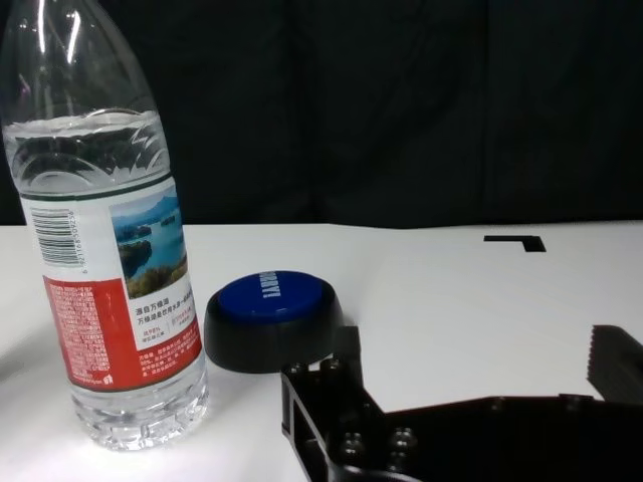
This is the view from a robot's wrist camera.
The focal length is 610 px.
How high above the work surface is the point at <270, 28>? 0.188 m
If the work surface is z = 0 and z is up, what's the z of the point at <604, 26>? 0.168 m
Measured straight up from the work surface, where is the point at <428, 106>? 0.114 m
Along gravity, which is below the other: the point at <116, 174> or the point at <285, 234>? The point at <285, 234>
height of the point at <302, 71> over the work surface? 0.149 m
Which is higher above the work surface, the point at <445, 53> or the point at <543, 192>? The point at <445, 53>
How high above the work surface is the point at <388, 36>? 0.174 m
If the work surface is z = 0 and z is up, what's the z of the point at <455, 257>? 0.000 m
